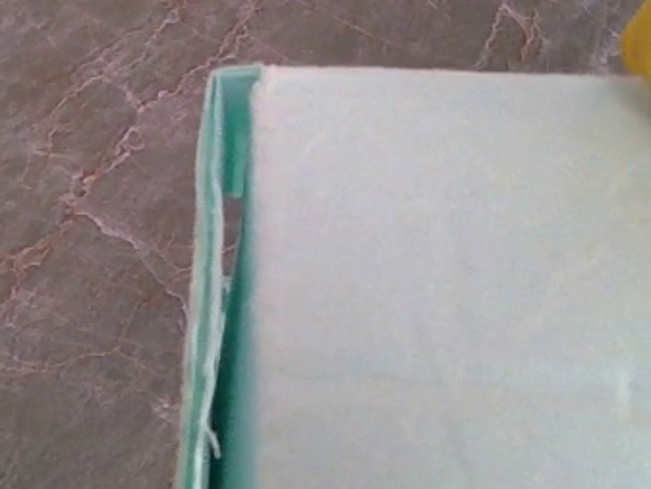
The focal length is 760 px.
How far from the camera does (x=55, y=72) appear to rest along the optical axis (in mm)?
183

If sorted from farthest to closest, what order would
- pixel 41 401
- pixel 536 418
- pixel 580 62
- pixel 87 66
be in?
pixel 580 62, pixel 87 66, pixel 41 401, pixel 536 418

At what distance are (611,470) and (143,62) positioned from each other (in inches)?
5.89

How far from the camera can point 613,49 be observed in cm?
23.1

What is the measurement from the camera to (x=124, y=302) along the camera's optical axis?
0.510 ft

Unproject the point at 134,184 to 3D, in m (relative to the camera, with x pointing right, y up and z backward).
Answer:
(-0.044, 0.014, -0.171)

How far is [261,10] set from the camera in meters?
0.210

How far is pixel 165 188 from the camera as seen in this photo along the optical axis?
0.172 metres

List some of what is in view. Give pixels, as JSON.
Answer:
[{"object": "paper box", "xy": [501, 354]}]

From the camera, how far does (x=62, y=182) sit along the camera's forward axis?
0.547 feet

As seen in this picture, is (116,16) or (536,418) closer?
(536,418)

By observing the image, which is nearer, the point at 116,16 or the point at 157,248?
the point at 157,248

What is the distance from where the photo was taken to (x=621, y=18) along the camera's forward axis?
0.240m

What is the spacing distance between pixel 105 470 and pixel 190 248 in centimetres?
5.1

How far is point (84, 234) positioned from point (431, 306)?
9.9cm

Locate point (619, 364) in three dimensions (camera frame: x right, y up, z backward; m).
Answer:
(0.031, -0.013, -0.088)

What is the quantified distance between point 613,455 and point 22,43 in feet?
0.541

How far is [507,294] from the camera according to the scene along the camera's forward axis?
0.294 feet
